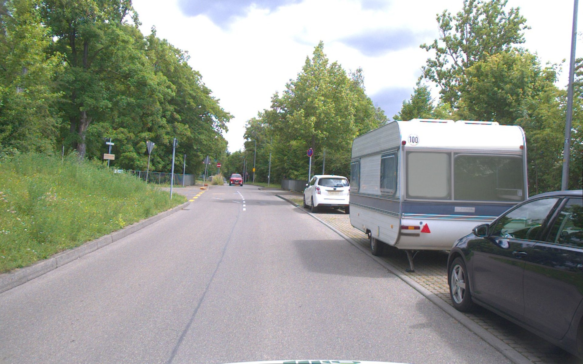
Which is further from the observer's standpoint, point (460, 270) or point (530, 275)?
point (460, 270)

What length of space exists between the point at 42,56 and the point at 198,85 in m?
32.0

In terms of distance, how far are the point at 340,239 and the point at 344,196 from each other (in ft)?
28.8

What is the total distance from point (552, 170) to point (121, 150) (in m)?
34.9

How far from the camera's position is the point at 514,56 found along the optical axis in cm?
1438

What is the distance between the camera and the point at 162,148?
147 feet

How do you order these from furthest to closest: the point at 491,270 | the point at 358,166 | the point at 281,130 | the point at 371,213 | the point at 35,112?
the point at 281,130, the point at 35,112, the point at 358,166, the point at 371,213, the point at 491,270

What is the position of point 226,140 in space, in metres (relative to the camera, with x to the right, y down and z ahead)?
(-7.94, -4.24, 56.10)

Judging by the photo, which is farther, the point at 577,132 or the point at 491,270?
the point at 577,132

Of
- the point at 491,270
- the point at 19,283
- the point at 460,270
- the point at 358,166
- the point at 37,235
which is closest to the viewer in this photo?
the point at 491,270

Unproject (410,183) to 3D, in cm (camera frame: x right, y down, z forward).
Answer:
(184, 7, 785)

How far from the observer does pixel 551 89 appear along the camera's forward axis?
12202 mm

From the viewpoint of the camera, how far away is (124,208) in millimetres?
14535

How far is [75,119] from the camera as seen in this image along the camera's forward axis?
87.0 feet

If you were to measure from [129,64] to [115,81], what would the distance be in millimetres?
1737

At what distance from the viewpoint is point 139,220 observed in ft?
45.7

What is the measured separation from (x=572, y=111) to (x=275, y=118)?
17767 millimetres

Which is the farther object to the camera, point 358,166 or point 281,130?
point 281,130

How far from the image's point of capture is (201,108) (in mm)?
55693

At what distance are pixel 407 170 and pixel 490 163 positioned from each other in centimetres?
144

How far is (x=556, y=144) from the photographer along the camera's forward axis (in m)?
12.2

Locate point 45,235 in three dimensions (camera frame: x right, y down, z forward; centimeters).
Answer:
(-426, 92, 833)

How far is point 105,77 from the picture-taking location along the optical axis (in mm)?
26405
